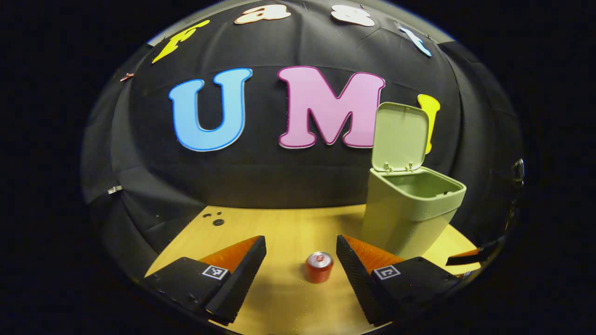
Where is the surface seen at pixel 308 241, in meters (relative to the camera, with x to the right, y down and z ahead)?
(0.036, 0.270, 0.457)

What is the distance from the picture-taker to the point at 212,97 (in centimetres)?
38.3

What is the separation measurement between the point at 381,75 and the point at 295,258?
2.483 feet

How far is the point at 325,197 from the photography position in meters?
0.59

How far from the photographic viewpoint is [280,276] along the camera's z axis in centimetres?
30.8

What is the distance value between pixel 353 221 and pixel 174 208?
0.85 meters

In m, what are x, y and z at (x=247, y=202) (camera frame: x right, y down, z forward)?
(-0.217, 0.149, 0.598)

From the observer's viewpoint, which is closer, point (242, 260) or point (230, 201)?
point (242, 260)

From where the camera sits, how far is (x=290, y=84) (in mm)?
390

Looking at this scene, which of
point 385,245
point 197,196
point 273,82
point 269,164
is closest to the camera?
point 385,245

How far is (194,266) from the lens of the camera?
0.06 meters

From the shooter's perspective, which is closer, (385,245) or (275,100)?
(385,245)

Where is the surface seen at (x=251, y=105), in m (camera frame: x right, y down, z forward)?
(-0.149, -0.240, 0.415)

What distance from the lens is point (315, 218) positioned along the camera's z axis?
592mm

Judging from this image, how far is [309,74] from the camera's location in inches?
14.78

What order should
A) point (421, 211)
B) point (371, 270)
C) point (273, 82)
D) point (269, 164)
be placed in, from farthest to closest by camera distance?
1. point (269, 164)
2. point (273, 82)
3. point (421, 211)
4. point (371, 270)

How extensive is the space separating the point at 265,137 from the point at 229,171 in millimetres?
200

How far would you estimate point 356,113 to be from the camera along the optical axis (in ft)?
1.41

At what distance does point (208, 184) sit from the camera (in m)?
0.54

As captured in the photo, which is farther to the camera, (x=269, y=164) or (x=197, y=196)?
(x=197, y=196)

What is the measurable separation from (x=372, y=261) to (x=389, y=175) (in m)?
0.30

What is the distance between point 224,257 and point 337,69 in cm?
57.2

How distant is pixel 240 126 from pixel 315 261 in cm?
47.6
